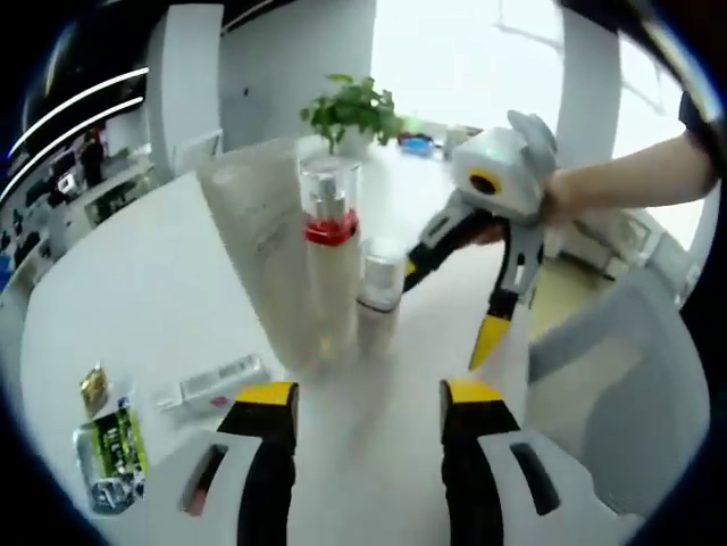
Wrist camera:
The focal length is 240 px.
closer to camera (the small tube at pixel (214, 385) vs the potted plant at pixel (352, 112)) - the small tube
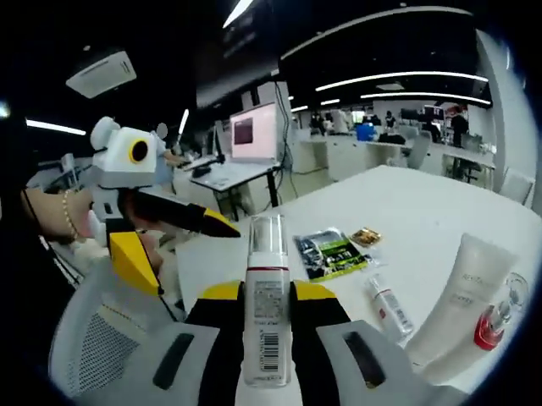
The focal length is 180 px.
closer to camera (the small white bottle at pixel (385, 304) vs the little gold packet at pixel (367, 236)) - the small white bottle
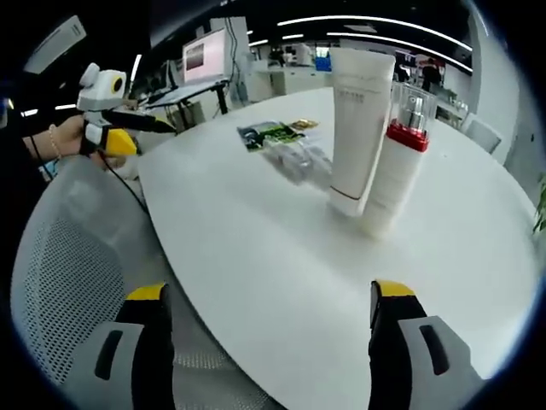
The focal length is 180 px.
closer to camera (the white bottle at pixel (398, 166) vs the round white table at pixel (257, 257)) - the white bottle
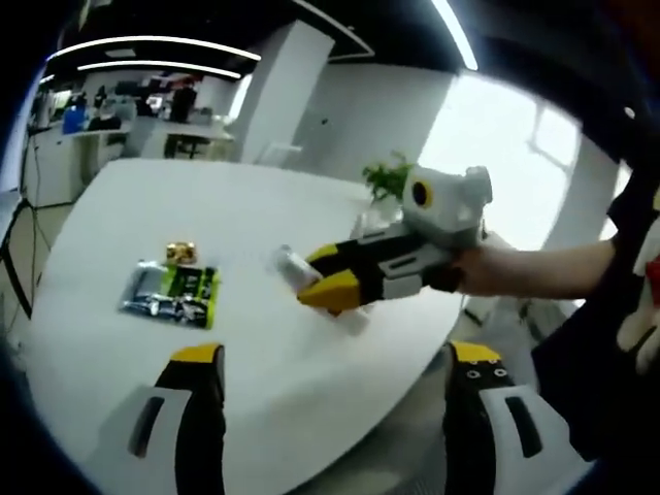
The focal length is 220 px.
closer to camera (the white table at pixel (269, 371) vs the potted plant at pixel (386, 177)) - the white table
